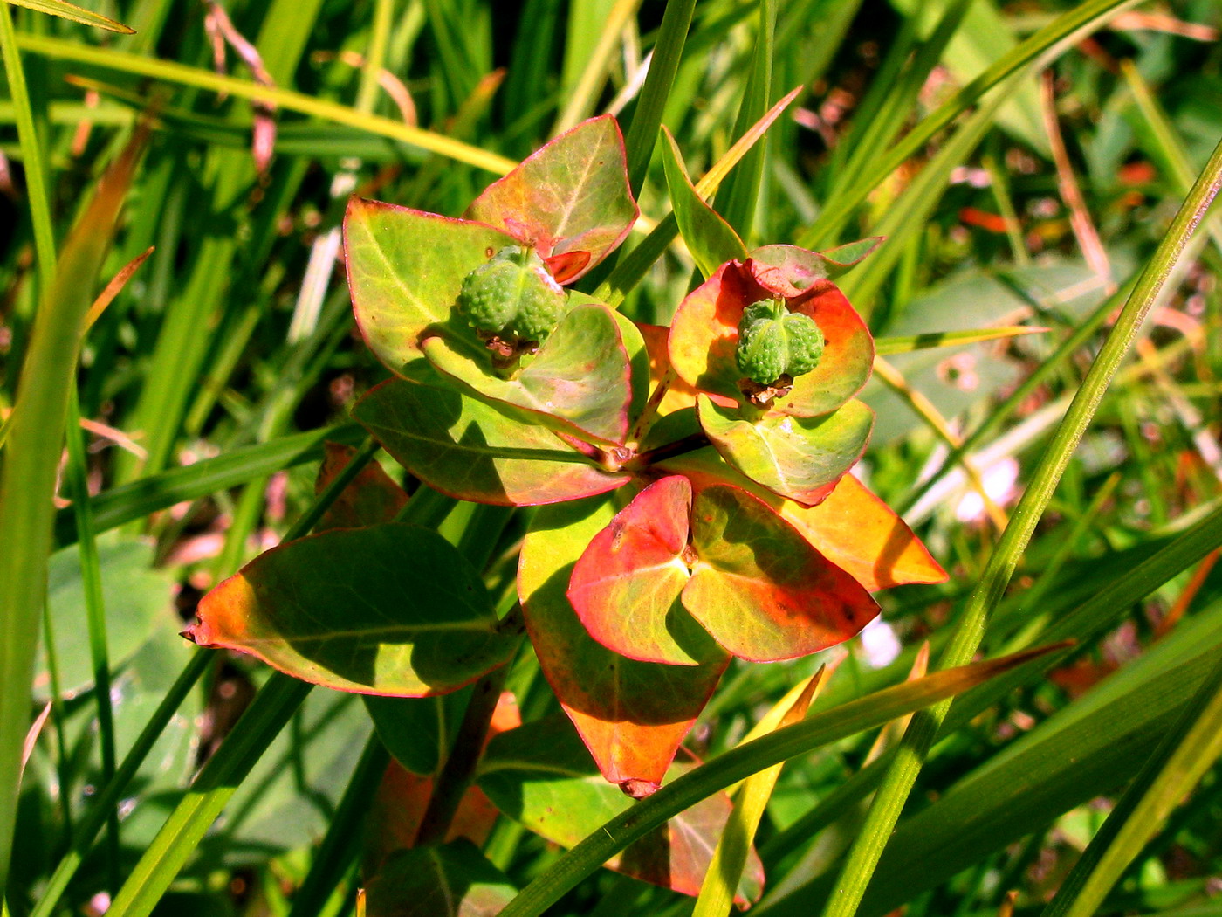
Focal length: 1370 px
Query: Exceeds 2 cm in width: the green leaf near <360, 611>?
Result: No.
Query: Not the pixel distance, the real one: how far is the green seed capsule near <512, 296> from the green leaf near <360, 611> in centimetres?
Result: 2.0
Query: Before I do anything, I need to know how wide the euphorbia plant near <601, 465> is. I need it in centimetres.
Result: 3.7
